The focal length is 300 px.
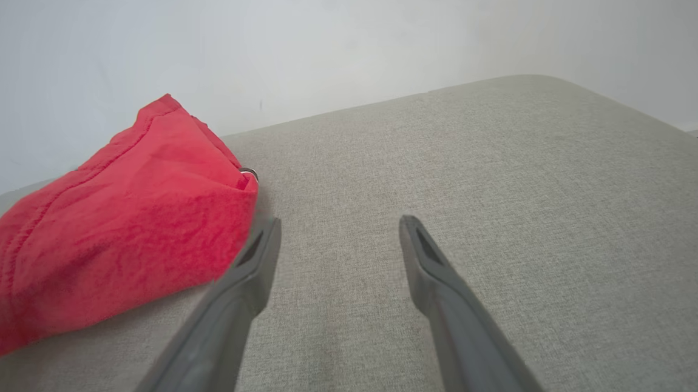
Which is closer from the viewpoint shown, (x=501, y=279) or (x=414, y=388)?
(x=414, y=388)

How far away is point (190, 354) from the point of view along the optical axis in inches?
2.32

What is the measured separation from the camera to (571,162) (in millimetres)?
242

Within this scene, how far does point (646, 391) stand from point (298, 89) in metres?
0.624

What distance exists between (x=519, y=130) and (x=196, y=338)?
0.323 m

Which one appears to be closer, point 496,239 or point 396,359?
point 396,359

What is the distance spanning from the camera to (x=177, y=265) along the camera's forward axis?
197 mm

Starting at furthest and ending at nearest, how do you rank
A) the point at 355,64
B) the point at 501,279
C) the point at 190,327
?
1. the point at 355,64
2. the point at 501,279
3. the point at 190,327

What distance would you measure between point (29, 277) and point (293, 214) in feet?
0.560

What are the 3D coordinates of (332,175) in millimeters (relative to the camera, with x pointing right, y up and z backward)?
(-15, 19, -284)

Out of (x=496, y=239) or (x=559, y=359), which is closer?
(x=559, y=359)

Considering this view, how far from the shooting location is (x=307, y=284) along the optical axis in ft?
0.628

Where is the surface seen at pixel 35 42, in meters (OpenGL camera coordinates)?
(-0.579, 0.287, -0.538)

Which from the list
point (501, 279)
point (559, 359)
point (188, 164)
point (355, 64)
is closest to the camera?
point (559, 359)

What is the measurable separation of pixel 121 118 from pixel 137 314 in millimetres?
583

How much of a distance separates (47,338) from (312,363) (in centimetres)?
20.4

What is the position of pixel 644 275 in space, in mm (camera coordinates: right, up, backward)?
(167, -45, -157)

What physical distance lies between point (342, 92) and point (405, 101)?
0.708ft

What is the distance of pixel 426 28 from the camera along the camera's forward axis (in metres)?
0.566

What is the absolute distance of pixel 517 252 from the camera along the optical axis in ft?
0.599

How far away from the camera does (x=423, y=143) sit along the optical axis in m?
0.303

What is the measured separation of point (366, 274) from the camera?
7.46 inches

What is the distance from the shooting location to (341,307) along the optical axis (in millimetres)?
175
